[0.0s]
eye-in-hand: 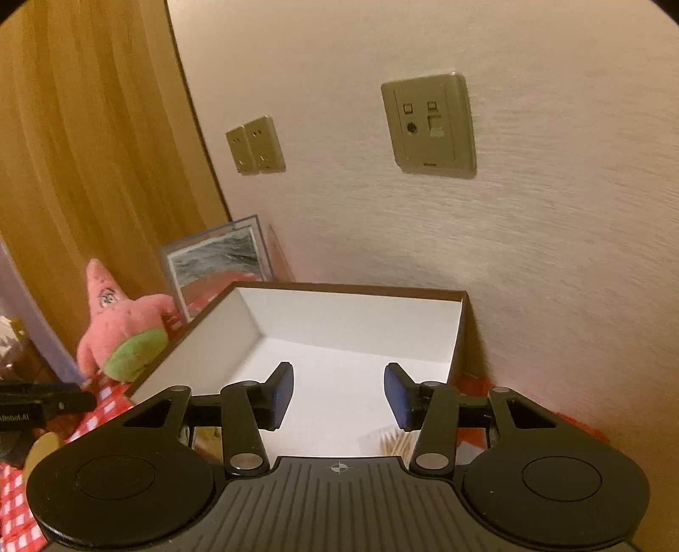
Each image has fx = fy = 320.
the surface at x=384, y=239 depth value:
0.370 m.
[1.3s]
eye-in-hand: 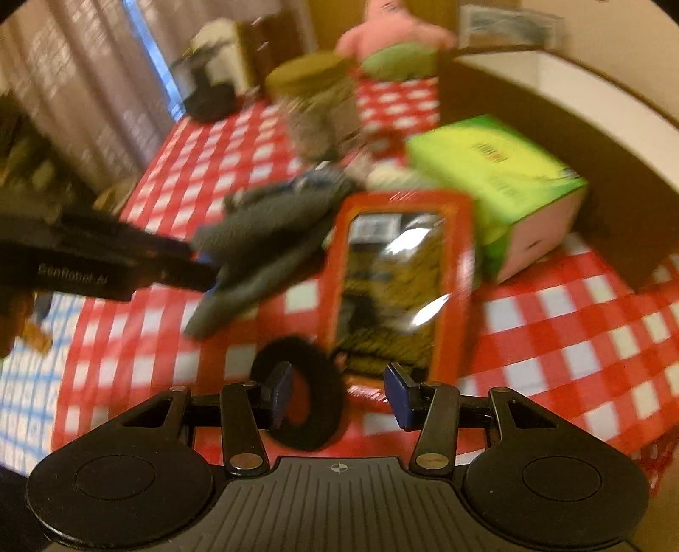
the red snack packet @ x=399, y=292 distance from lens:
0.212 m.
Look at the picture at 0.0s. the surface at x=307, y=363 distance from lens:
0.455 m.
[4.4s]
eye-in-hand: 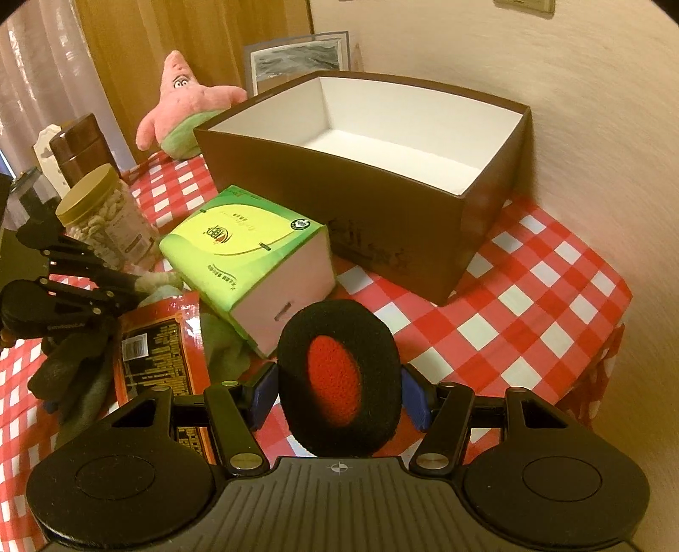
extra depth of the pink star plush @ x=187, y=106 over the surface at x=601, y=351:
0.235 m.
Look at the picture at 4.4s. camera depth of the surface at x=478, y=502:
0.047 m.
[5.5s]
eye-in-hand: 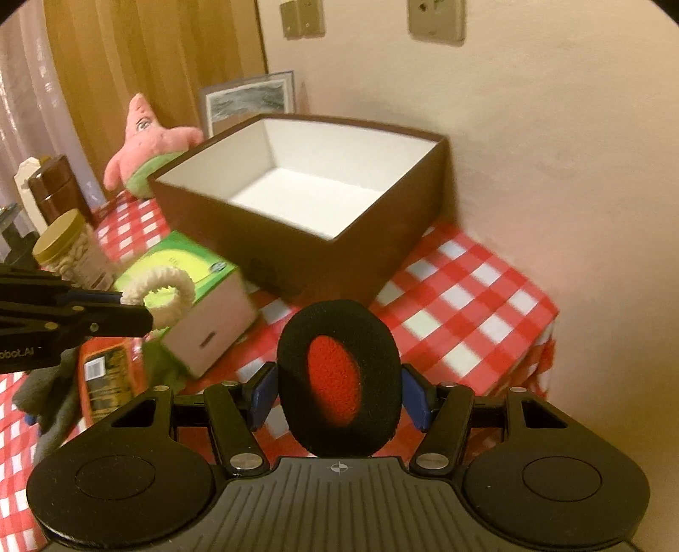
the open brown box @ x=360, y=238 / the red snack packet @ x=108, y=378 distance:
0.267 m.
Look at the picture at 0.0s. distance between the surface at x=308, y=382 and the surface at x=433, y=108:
0.362 m.
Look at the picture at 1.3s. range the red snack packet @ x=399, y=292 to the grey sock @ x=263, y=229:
0.117 m.
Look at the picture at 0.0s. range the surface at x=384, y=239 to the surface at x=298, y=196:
0.167 m.
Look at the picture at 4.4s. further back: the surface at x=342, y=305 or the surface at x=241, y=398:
The surface at x=342, y=305.
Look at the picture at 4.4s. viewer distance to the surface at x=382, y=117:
0.432 m.
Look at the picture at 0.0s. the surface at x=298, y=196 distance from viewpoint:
0.459 m.
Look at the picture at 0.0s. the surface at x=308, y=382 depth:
0.424 m.
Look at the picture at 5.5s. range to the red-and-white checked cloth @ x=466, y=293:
0.329 m.
